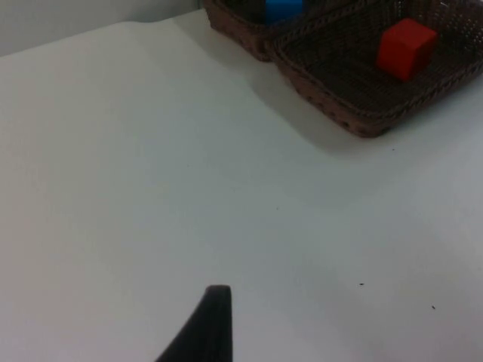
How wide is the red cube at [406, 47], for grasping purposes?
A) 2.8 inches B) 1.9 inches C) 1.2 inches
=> A
